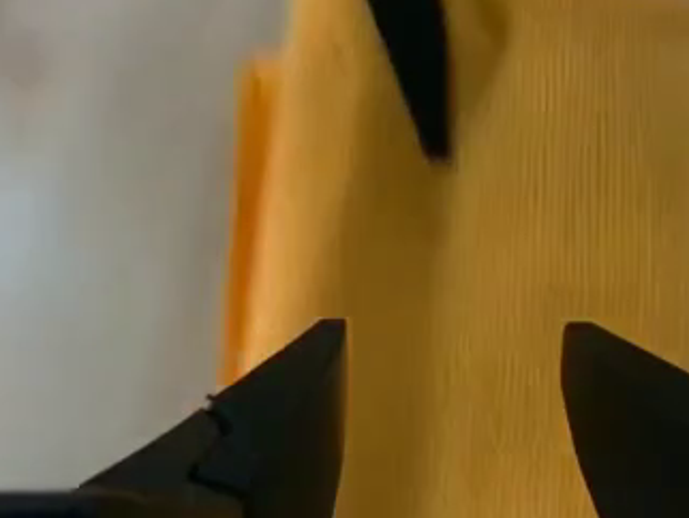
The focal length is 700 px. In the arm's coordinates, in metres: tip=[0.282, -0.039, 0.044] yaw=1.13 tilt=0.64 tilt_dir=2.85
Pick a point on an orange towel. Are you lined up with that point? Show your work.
Orange towel: pixel (570, 225)
Where the gripper would land if lowered vertically: (461, 363)
Offset right in the image ≈ 0.022 m
Offset up in the image ≈ 0.026 m
Image right, in the arm's axes = (cos(yaw), sin(yaw)) = (cos(1.13), sin(1.13)) = (0.427, 0.904)
Image up, in the arm's axes = (-sin(yaw), cos(yaw)) = (-0.904, 0.427)
Move = offset right × image right + offset up × image up = 0.022 × (0.427, 0.904) + 0.026 × (-0.904, 0.427) = (-0.014, 0.031) m
New position = tip + move = (0.282, -0.039) + (-0.014, 0.031) = (0.268, -0.008) m
Length of the move = √((-0.014)² + 0.031²) = 0.034 m
Lined up (within 0.02 m)? 0.034 ≥ 0.02, so no
